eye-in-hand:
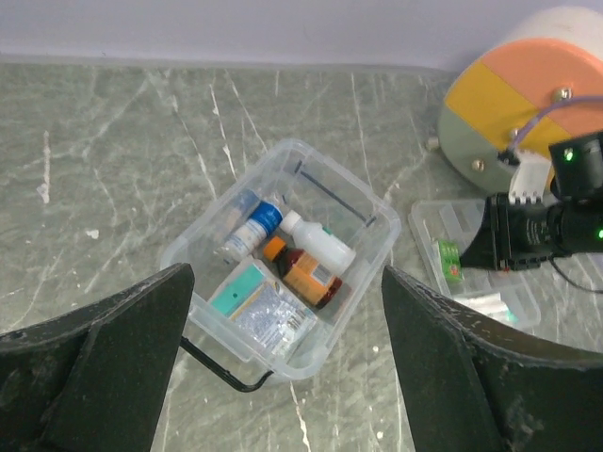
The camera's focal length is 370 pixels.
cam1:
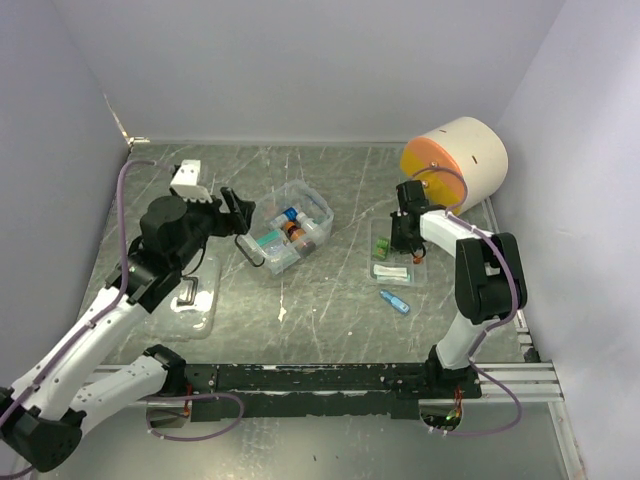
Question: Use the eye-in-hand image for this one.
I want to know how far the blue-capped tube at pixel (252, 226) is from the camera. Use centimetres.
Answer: 44.9 cm or so.

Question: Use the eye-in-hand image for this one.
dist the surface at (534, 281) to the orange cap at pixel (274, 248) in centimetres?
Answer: About 44.2 cm.

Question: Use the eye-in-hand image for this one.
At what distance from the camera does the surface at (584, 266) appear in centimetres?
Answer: Roughly 64.5 cm from the viewpoint.

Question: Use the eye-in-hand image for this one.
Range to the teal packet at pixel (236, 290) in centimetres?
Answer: Roughly 40.1 cm.

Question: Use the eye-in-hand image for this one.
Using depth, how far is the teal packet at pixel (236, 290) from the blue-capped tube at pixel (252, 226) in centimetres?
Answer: About 8.6 cm apart.

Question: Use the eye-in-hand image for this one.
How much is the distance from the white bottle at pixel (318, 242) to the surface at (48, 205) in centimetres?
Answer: Approximately 31.6 cm.

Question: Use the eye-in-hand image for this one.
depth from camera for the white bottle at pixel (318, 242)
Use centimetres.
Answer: 45.3 cm or so.

